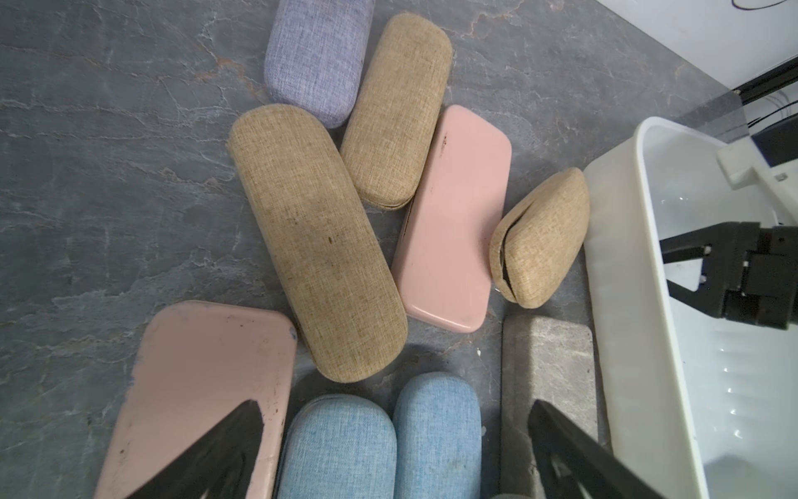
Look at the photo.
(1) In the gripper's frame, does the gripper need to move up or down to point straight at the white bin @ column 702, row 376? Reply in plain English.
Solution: It's down.
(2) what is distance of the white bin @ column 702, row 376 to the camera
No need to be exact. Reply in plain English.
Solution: It's roughly 32cm from the lens.
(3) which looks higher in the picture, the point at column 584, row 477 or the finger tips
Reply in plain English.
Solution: In the picture, the finger tips appear higher than the point at column 584, row 477.
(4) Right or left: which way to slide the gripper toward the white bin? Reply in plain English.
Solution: Right.
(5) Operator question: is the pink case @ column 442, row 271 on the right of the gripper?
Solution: yep
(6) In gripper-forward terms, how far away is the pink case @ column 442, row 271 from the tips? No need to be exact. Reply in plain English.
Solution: The pink case @ column 442, row 271: 10cm.
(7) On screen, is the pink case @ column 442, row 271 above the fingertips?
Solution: Yep.
